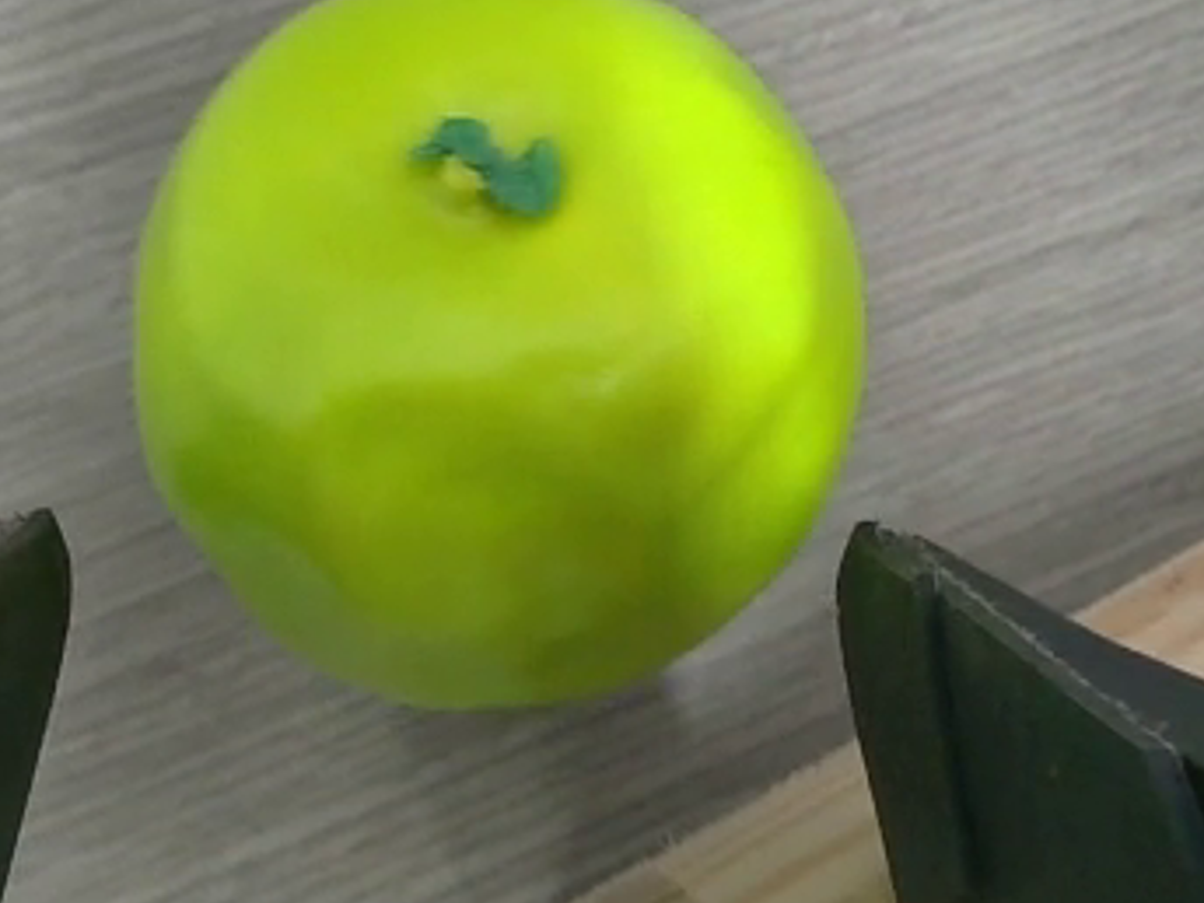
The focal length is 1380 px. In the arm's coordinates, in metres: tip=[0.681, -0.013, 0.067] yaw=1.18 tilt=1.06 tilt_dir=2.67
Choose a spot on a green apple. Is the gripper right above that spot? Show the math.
Green apple: at (502, 292)
Spot straight below the gripper: (455, 562)
Offset right in the image ~ 0.001 m
Offset up in the image ~ 0.024 m
Image right, in the arm's axes = (cos(yaw), sin(yaw)) = (cos(1.18), sin(1.18)) = (0.381, 0.925)
Image up, in the arm's axes = (-sin(yaw), cos(yaw)) = (-0.925, 0.381)
Move = offset right * image right + offset up * image up = 0.001 * (0.381, 0.925) + 0.024 * (-0.925, 0.381) = (-0.022, 0.010) m
Goal = tip + move = (0.681, -0.013) + (-0.022, 0.010) = (0.659, -0.003) m
Length of the move = sqrt((-0.022)**2 + 0.010**2) = 0.024 m
Lined up (within 0.02 m)? 0.024 >= 0.02, so no
